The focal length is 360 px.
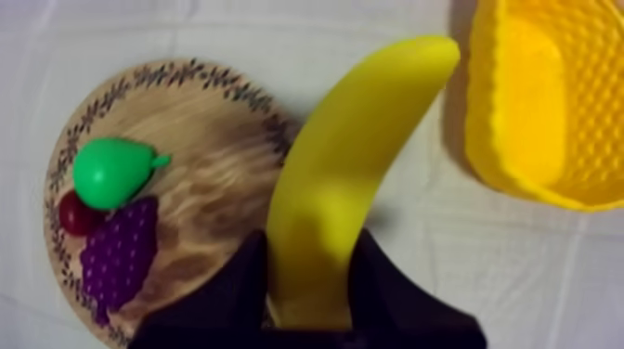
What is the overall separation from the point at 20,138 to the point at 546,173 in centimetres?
59.3

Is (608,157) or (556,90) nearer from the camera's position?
(608,157)

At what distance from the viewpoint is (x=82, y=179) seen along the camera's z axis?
0.861 feet

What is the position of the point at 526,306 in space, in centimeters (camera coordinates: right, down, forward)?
(21.8, 14.1, 32.3)

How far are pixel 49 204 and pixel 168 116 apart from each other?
0.566 feet

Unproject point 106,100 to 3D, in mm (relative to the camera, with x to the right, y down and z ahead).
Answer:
(-220, -76, 315)

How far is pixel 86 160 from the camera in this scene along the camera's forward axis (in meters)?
0.263

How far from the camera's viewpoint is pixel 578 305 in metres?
0.326

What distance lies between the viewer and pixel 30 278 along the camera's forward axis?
1.010ft

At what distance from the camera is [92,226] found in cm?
28.5

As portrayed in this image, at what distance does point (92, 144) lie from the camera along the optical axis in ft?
0.885

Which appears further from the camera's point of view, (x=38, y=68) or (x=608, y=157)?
(x=38, y=68)

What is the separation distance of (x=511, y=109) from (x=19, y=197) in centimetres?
55.6

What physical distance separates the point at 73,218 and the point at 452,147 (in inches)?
14.31

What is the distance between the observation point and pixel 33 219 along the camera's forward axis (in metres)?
0.312

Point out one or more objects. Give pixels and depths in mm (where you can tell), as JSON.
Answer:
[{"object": "yellow banana", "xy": [353, 167]}, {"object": "round wooden board", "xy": [227, 189], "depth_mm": 317}, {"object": "yellow basket", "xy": [548, 103], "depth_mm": 333}]

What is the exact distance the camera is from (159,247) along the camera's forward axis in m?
0.313
